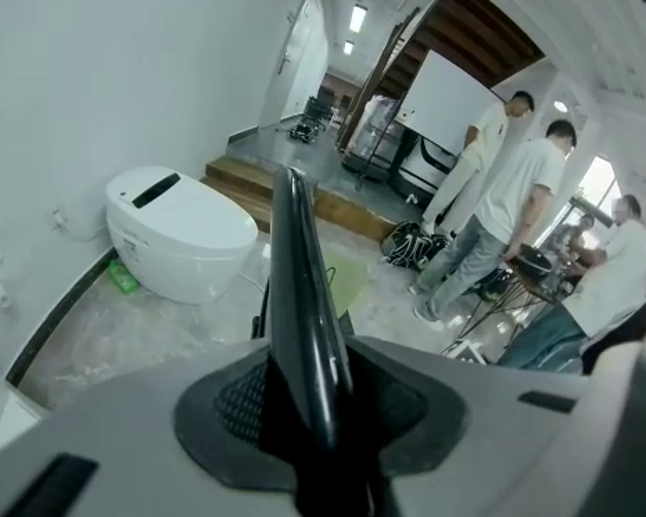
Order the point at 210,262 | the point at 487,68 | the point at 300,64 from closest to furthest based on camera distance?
the point at 210,262 → the point at 487,68 → the point at 300,64

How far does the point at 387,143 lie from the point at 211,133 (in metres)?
2.130

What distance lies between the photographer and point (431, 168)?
2.465 metres

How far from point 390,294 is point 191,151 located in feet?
6.313

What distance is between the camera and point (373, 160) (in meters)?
2.573

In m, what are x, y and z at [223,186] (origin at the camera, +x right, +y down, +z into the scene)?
(-0.871, -0.618, 1.654)

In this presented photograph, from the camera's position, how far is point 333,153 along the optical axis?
122.96 inches

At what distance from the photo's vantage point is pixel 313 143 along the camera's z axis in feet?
10.402

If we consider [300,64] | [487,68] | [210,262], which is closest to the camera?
[210,262]

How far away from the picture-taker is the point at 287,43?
5.930ft

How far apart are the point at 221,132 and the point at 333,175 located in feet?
4.284

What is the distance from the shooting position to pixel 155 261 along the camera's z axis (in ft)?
2.300

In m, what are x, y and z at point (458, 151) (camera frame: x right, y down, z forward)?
(1.616, -1.224, 2.038)

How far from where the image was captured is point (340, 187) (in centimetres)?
212.9

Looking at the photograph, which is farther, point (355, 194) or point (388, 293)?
point (355, 194)

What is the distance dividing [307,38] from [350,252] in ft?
11.499

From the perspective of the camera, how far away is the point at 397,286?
5.903 feet

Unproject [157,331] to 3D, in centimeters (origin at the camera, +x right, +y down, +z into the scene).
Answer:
(-76.5, 36.4, 81.4)

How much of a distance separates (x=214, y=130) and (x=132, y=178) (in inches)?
42.94

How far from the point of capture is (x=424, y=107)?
1.790m

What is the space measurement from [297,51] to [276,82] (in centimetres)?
75.6

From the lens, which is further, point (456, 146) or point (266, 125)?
point (266, 125)
